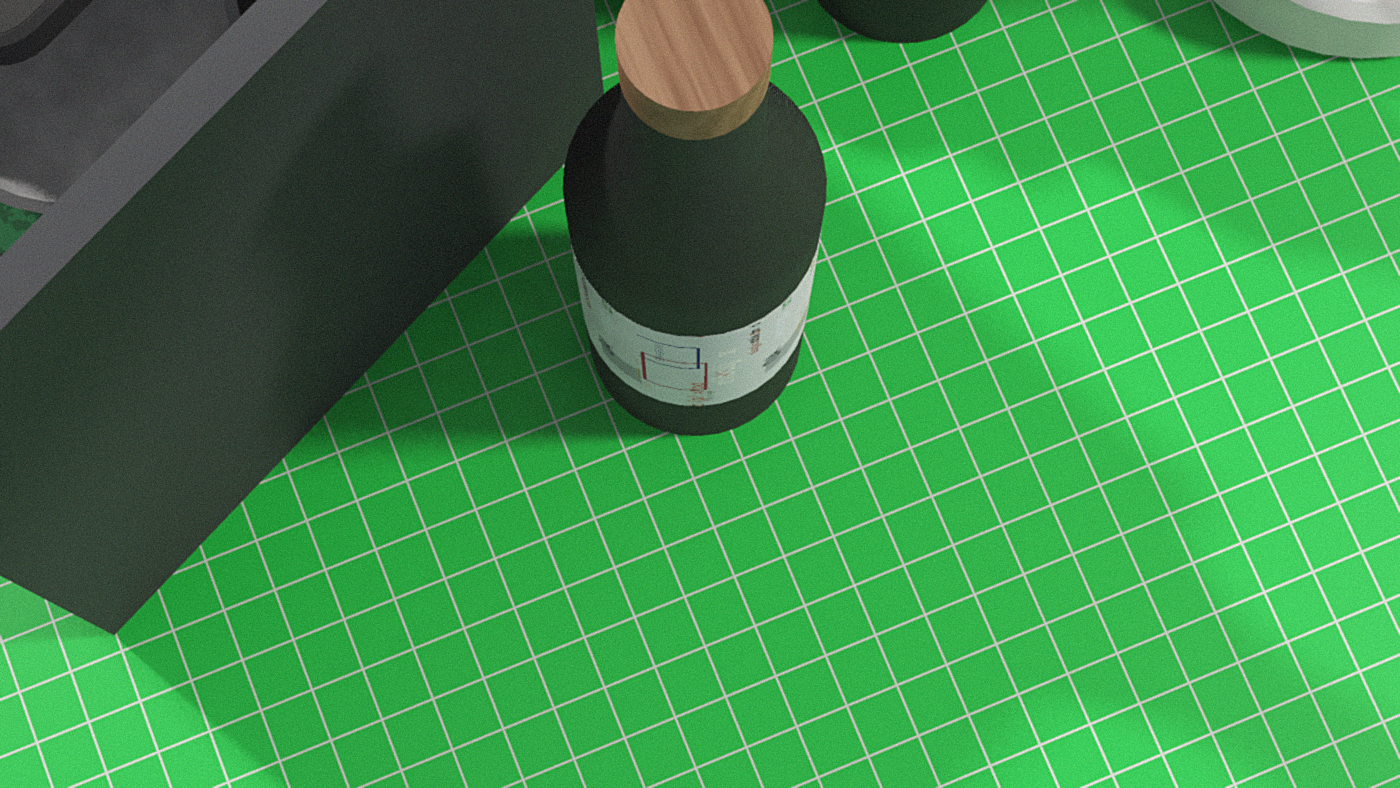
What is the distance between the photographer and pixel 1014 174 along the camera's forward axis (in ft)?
2.300

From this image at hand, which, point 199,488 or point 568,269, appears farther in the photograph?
point 568,269

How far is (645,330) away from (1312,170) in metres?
0.231

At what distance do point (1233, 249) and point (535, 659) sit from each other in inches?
8.99

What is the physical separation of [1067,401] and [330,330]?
8.11 inches

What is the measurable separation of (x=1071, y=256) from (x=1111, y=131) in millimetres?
39

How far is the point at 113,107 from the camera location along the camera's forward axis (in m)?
0.581

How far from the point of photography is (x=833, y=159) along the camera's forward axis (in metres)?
0.702

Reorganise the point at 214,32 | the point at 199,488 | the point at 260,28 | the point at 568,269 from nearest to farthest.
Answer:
the point at 260,28, the point at 214,32, the point at 199,488, the point at 568,269

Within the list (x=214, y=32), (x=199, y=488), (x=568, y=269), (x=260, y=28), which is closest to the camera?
(x=260, y=28)

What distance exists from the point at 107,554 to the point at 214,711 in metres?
0.071

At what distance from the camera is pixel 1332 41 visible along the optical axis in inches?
27.35

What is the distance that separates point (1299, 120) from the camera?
2.312ft

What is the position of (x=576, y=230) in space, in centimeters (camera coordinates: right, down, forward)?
(-2.8, -3.7, 55.1)

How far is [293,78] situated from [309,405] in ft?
0.616

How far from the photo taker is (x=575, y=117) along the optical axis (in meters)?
0.677

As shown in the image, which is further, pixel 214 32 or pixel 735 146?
pixel 214 32

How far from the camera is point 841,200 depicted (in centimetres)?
69.9

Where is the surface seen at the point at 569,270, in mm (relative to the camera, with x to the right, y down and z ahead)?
(-37, -35, 695)

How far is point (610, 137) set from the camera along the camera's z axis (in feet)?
1.717

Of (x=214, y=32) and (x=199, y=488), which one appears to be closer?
(x=214, y=32)

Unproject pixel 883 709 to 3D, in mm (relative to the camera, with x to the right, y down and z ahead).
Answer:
(50, 86, 668)

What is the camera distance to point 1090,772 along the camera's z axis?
664mm
